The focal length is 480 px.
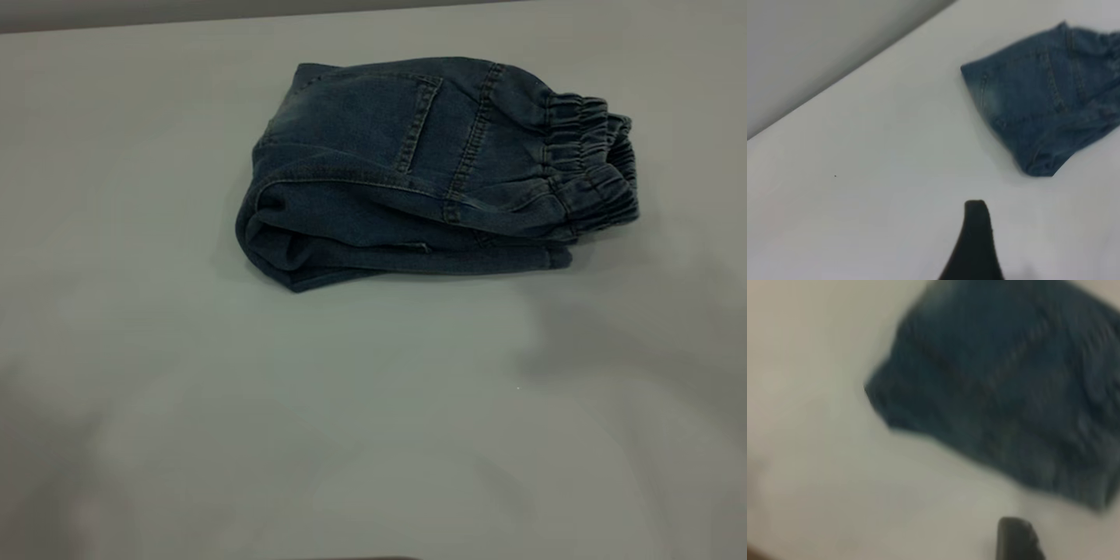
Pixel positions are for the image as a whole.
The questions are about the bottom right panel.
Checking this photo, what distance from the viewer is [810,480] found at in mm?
534

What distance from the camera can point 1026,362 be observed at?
493mm

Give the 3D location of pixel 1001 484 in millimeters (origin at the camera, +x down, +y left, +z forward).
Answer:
(67, -70, 506)

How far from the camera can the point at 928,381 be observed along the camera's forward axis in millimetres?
518

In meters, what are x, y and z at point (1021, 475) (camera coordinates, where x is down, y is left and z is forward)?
(0.058, -0.091, 0.503)

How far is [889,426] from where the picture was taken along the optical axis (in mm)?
528

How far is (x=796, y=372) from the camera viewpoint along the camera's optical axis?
0.550 metres

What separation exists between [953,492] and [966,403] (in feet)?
0.310

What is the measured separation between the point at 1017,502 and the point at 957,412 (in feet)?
0.370

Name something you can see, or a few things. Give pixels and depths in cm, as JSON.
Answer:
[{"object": "pants", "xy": [1022, 377], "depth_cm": 49.5}]

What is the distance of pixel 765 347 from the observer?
55.8cm

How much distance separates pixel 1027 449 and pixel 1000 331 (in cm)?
12.5

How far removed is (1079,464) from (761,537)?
347mm

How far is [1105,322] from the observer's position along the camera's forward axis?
0.498m

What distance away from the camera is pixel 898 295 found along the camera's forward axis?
21.35 inches
